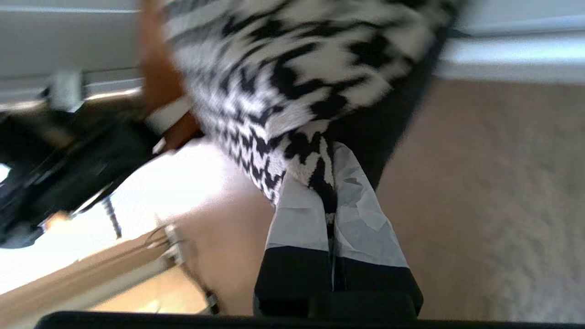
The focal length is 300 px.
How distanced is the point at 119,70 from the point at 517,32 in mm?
542

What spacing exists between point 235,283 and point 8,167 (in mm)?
844

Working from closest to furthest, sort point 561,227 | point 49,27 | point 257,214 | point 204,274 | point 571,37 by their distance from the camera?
point 571,37
point 561,227
point 49,27
point 257,214
point 204,274

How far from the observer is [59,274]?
4.563 ft

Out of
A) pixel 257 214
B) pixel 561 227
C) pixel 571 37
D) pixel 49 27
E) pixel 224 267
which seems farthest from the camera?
pixel 224 267

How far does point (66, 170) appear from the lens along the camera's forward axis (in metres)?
0.341

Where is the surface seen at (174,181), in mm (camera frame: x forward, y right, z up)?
(1229, -502, -65)

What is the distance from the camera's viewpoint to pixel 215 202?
3.118 feet

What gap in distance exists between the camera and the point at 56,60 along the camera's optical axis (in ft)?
1.444

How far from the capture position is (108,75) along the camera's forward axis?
0.483 metres

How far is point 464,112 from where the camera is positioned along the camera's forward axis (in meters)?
0.317

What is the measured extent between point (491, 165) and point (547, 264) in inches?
4.55

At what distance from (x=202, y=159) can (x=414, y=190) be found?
26.92 inches

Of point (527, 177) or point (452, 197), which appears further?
point (452, 197)

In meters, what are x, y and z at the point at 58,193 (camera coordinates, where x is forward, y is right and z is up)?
(0.341, -0.277, -0.033)

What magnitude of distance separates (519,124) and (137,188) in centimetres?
212.2

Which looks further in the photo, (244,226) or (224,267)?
(224,267)

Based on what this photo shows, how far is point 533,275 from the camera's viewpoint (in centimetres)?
31.6

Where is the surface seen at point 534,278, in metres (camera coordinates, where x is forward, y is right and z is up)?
(0.316, 0.260, -0.123)

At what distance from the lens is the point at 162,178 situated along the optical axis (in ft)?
4.485

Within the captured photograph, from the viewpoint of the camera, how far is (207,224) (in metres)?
1.078

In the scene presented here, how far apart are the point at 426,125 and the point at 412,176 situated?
0.072m

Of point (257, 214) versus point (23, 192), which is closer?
point (23, 192)
